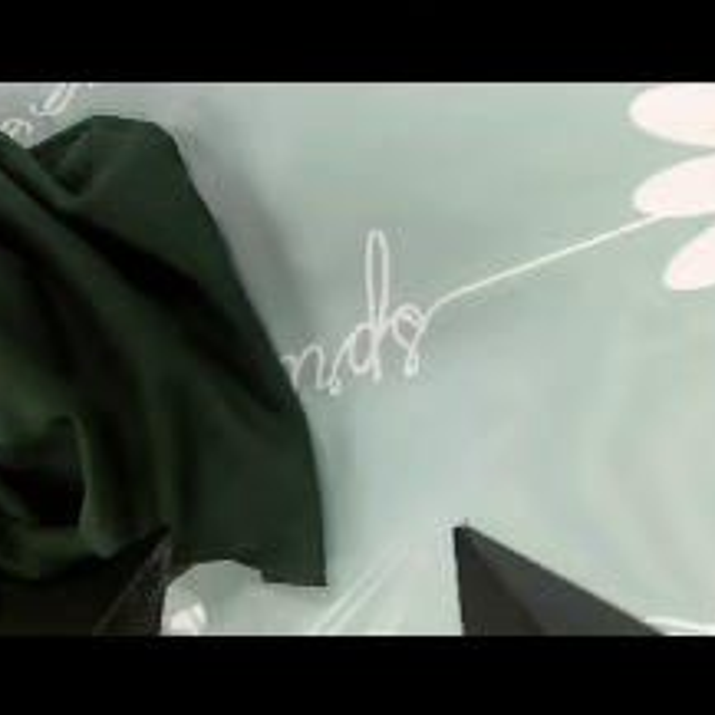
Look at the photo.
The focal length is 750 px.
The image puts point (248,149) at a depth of 0.259 m.
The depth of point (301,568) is 0.280 m.
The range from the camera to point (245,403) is 0.272 m.
